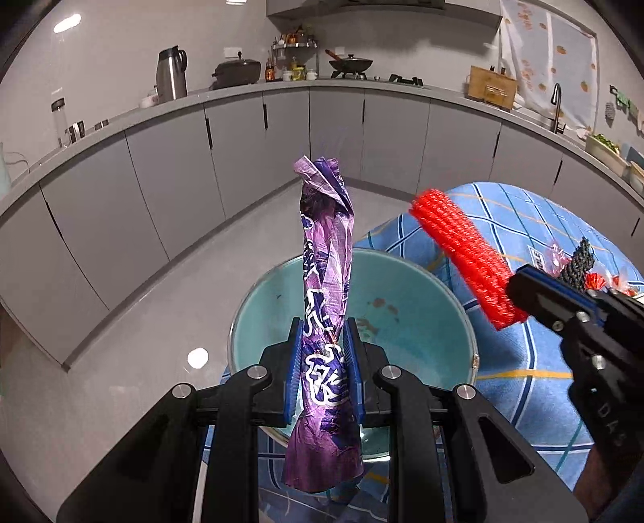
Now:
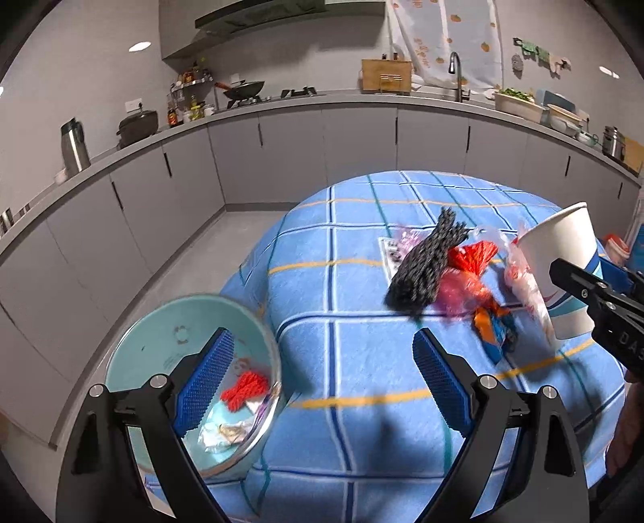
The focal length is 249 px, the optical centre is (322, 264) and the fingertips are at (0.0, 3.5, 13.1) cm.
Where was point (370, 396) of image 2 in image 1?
[558, 371]
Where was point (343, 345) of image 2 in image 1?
[531, 328]
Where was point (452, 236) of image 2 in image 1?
[588, 262]
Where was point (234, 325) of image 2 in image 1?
[403, 291]
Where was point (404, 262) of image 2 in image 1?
[565, 271]
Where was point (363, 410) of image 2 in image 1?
[546, 382]
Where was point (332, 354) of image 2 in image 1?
[528, 333]
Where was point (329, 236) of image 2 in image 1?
[493, 230]
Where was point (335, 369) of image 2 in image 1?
[532, 346]
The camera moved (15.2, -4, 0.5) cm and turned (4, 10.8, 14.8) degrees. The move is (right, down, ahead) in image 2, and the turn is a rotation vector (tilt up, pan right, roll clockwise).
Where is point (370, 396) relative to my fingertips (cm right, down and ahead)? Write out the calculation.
Same point in image 1: (558, 371)
Lens distortion: too large to triangulate
Depth by eye ≈ 15.3 cm
Right of the camera ≈ 3.3 cm
Down from the camera ≈ 9.2 cm
From the fingertips = (right, down, depth) − fingertips = (3.3, 9.2, 15.3) − (0.0, 3.5, 13.1) = (3.3, 5.7, 2.2) cm
Between the fingers? no
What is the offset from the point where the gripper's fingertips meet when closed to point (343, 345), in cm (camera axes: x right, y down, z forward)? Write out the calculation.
Same point in image 1: (531, 328)
Lens distortion: too large to triangulate
Depth by eye ≈ 18.8 cm
Right of the camera ≈ 1.7 cm
Down from the camera ≈ 6.4 cm
From the fingertips = (right, down, depth) − fingertips = (1.7, 6.4, 18.8) − (0.0, 3.5, 13.1) = (1.7, 2.9, 5.7) cm
Between the fingers? no
